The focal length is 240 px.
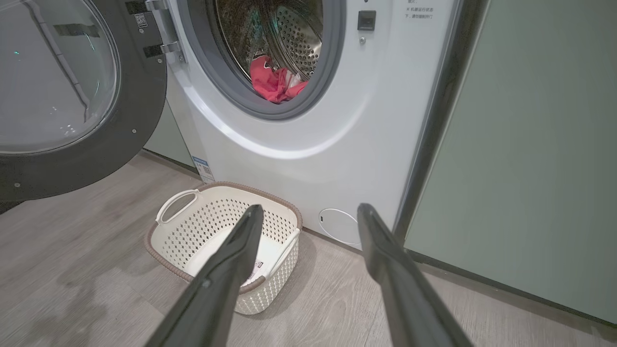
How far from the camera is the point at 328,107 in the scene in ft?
1.364

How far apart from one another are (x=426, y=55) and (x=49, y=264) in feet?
3.310

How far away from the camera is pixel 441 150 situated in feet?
1.175

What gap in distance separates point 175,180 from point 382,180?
0.809 metres

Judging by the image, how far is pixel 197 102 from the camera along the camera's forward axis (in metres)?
0.564

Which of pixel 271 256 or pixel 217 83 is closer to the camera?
pixel 217 83

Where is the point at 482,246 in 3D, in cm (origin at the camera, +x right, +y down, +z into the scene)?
(31.5, 9.6, 42.3)

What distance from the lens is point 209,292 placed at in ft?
0.215

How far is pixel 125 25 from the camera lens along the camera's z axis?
411 mm

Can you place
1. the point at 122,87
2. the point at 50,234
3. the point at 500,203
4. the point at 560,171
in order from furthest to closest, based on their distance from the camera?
the point at 50,234
the point at 122,87
the point at 500,203
the point at 560,171

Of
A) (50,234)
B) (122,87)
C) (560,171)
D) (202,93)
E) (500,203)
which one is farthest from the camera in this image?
(50,234)

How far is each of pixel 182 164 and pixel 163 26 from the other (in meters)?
0.506

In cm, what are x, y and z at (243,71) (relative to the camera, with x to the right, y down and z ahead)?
(-15.7, -29.2, 56.1)

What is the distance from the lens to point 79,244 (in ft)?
2.231

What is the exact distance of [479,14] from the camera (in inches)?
9.81

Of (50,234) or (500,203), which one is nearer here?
(500,203)

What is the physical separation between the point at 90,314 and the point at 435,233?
0.779 m

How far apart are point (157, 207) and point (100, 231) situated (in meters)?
0.174

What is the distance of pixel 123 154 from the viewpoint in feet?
1.619

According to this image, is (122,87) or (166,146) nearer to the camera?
(122,87)

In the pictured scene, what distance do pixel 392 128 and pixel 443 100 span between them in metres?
0.076

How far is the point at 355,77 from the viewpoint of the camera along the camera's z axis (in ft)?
1.183

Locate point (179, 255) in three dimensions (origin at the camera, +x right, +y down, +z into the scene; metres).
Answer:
(-0.318, 0.152, 0.573)
